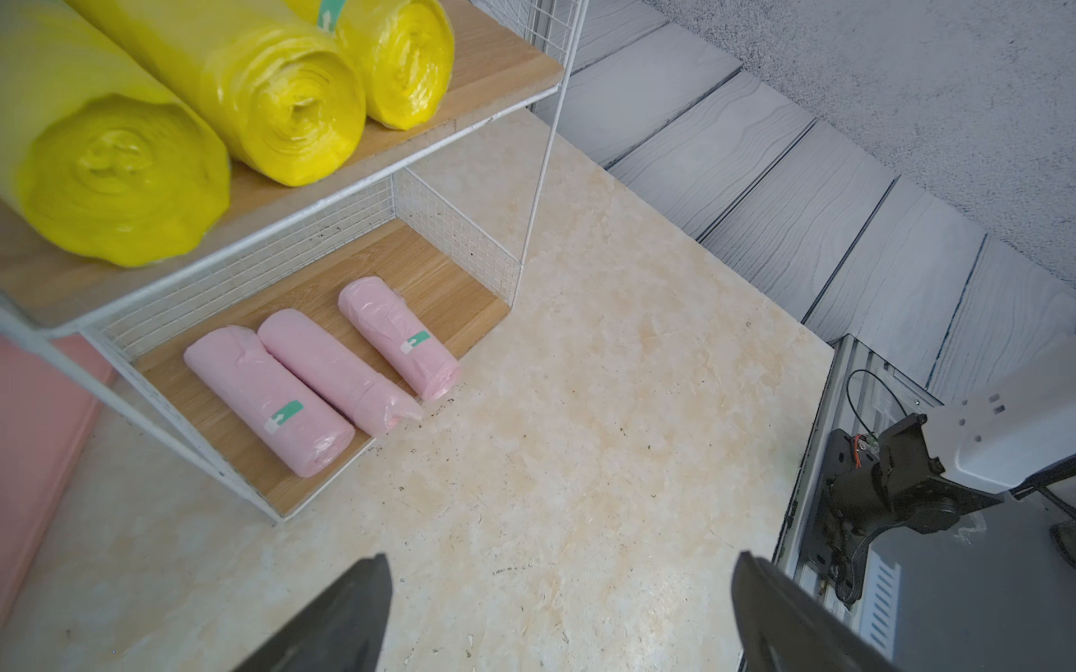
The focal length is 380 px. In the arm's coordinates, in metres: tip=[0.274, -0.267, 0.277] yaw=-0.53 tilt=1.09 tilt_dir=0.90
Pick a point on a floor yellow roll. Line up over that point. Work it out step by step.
Floor yellow roll: pixel (114, 162)
Where the gripper would land: (464, 613)
Offset right in the image ≈ -0.134 m
Offset up in the image ≈ 0.093 m
Image right, in the arm's axes = (cos(yaw), sin(yaw)) = (cos(-0.53), sin(-0.53)) = (0.863, -0.506)
Image up, in the arm's axes = (-sin(yaw), cos(yaw)) = (0.506, 0.863)
Move = offset right · image right + offset up · image up = -0.134 · (0.863, -0.506) + 0.093 · (0.506, 0.863) = (-0.069, 0.148) m
Target = tip + move = (0.274, -0.267) + (-0.069, 0.148) = (0.205, -0.119) m
Length of the move = √((-0.069)² + 0.148²) = 0.163 m
Already lined up (within 0.02 m)? 0.163 ≥ 0.02, so no
